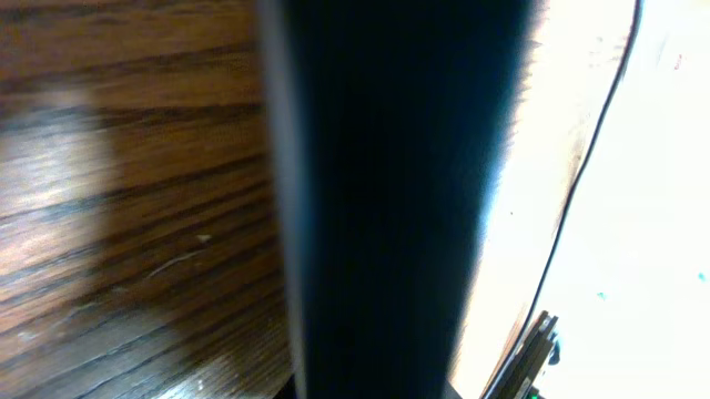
Quick one: depth of the surface at (176, 247)? A rough figure will do. About 3 in.
Guess how far the surface at (281, 139) is from the lens. A rough figure will do. About 3 in.
Report the point-to-point distance between the surface at (281, 139) and the surface at (293, 305). A rough figure will do. About 2 in.
Tell me the distance between the camera and the surface at (173, 334). A rough figure will do. About 3 in.
Which has the larger depth value, the surface at (293, 305) or the surface at (117, 305)? The surface at (293, 305).
Tell me the distance between the camera and the surface at (223, 187). A rough figure will do. About 3 in.
